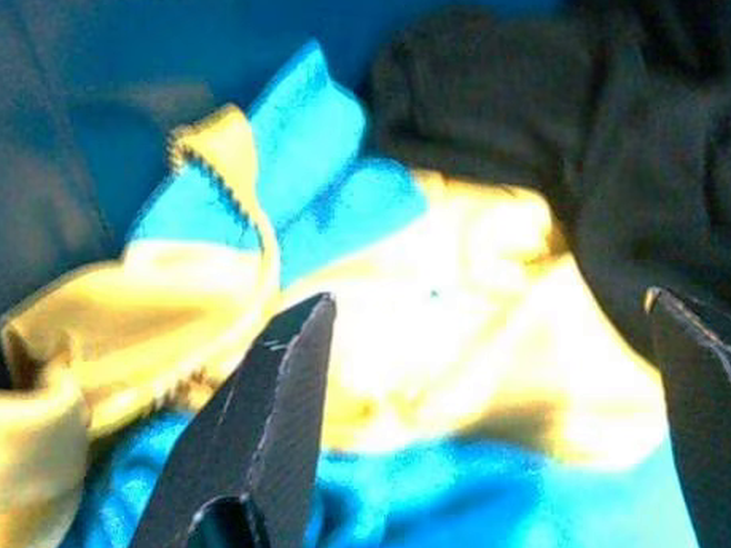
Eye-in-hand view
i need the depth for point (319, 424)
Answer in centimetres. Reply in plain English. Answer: Roughly 10.0 cm from the viewpoint.
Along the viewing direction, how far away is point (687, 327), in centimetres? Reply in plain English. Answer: That's 9.6 cm.
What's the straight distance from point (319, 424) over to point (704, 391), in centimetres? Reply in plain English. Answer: Estimated: 5.5 cm.
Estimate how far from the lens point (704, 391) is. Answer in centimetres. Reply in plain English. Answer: 8.8 cm, roughly.
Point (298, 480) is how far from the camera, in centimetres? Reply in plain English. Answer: Depth: 8.6 cm.
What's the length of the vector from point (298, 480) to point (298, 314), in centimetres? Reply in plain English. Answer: Approximately 2.5 cm.
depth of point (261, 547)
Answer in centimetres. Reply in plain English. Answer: 7.4 cm from the camera.
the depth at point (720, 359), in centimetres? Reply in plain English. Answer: Its depth is about 8.4 cm.
